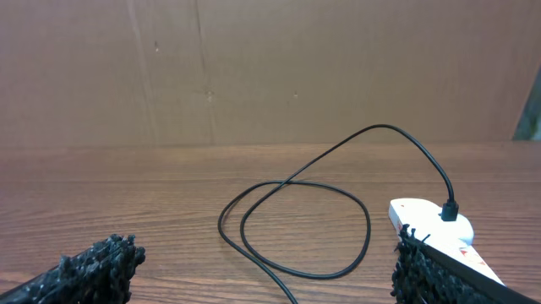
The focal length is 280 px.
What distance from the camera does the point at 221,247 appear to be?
351mm

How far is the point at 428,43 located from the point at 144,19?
573mm

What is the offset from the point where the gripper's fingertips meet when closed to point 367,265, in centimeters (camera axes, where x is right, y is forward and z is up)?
(11.4, 21.9, -9.7)

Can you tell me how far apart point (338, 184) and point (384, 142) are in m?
0.22

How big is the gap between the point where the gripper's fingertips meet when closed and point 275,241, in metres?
0.28

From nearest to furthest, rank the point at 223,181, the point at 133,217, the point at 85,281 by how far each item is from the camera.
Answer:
the point at 85,281, the point at 133,217, the point at 223,181

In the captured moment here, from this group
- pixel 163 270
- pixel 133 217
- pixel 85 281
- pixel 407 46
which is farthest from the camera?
pixel 407 46

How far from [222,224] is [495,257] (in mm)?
338

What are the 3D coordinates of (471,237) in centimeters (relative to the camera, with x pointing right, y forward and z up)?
(21.0, 28.1, -9.0)

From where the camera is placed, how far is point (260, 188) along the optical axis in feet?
1.55

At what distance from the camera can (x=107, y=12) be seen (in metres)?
0.56

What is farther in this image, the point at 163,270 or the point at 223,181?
the point at 223,181

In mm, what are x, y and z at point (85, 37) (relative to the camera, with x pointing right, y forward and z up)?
(-390, 581, 243)

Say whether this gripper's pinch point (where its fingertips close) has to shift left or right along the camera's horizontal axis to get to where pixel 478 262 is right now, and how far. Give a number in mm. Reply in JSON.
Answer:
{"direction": "right", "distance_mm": 217}

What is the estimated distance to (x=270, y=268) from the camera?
318mm

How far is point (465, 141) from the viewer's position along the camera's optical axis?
1.970 ft

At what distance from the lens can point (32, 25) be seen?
1.900ft

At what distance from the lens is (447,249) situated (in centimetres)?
27.6

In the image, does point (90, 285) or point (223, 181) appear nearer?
point (90, 285)

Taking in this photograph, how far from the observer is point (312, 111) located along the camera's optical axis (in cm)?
60.9

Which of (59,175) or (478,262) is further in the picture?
(59,175)

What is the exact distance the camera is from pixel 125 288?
89 mm

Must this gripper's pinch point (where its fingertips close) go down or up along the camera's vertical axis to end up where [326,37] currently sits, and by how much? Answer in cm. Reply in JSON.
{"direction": "up", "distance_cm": 26.1}

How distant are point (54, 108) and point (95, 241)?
1.493 ft

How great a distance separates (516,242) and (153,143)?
2.263 ft

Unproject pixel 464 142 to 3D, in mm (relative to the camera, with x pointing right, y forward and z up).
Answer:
(430, 596, 19)

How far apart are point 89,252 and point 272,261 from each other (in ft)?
0.91
